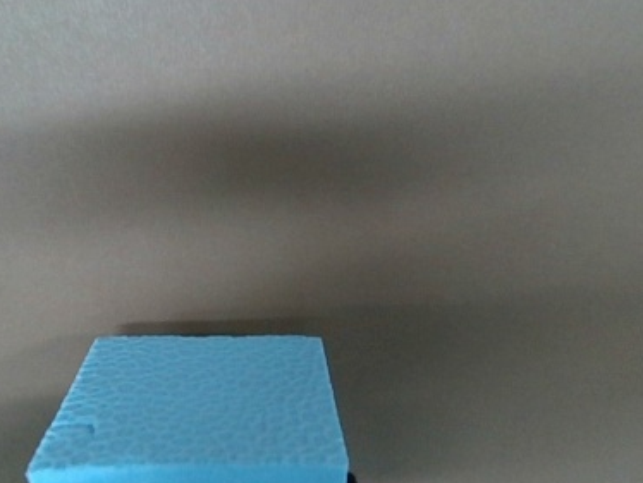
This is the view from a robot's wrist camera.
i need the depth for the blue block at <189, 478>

0.120 metres

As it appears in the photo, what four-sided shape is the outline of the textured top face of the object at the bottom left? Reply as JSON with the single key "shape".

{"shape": "trapezoid"}

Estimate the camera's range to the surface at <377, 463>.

0.207 metres

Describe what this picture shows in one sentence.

A light blue block with a bumpy, foam-like texture sits at the bottom left against a plain grey-brown surface with soft shadows.

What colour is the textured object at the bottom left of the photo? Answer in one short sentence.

It is light blue.

